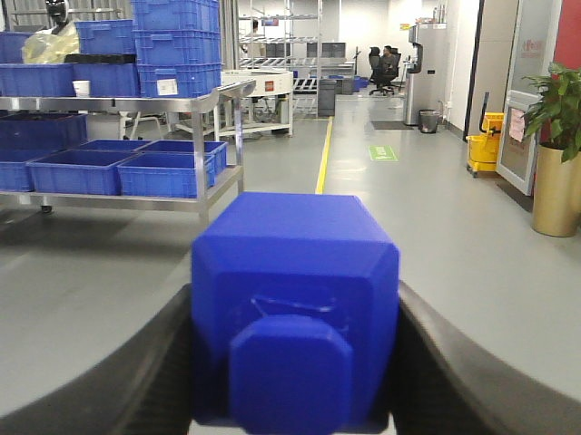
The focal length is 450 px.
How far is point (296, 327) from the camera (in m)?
0.086
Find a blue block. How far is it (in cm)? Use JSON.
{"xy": [311, 256], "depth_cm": 9.4}
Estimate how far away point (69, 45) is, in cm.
226.5
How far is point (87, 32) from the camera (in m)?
2.209
